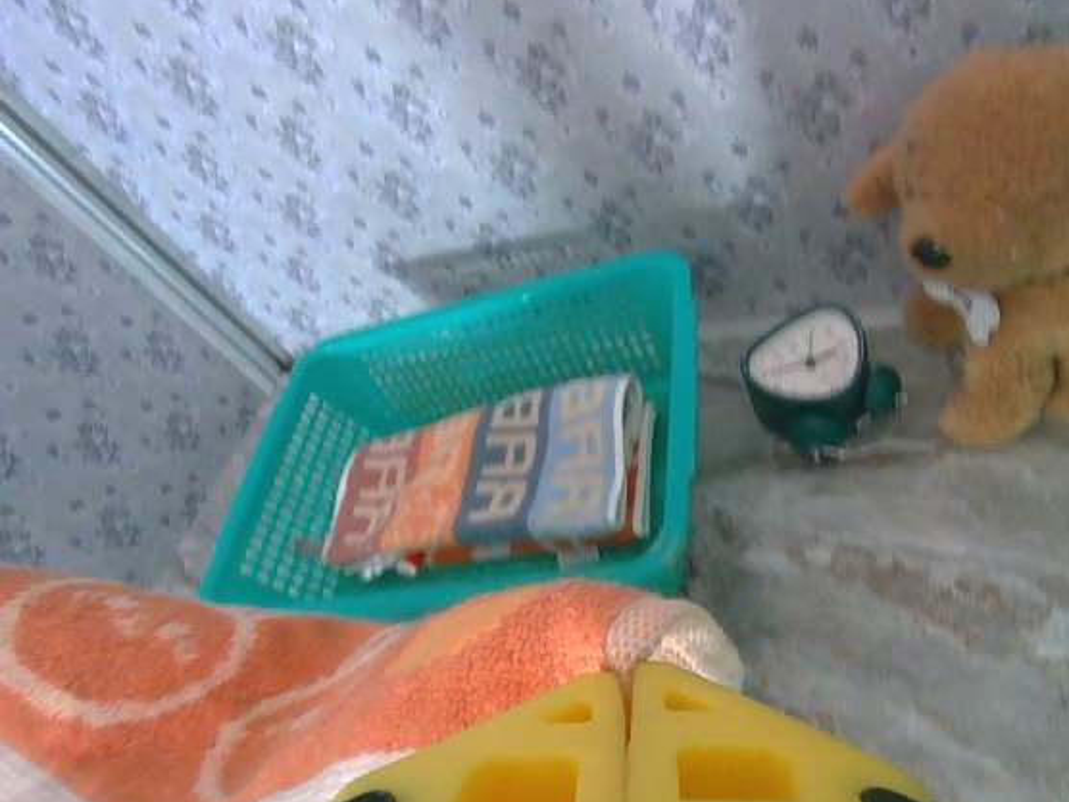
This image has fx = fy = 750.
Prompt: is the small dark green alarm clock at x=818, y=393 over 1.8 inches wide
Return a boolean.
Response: True

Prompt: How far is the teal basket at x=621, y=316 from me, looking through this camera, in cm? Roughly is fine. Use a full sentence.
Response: Seen from the camera, the teal basket at x=621, y=316 lies at a depth of 58 centimetres.

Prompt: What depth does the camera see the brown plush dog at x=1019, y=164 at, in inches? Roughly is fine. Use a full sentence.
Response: The range from the camera to the brown plush dog at x=1019, y=164 is 13 inches.

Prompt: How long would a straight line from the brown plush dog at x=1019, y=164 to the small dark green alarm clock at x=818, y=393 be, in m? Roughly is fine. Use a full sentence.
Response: The small dark green alarm clock at x=818, y=393 lies at a distance from the brown plush dog at x=1019, y=164 of about 0.18 metres.

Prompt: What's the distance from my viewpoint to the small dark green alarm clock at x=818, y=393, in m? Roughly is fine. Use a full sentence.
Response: The distance between the lens and the small dark green alarm clock at x=818, y=393 is 0.49 metres.

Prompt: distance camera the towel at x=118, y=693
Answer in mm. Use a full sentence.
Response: The camera is separated from the towel at x=118, y=693 by 139 millimetres.

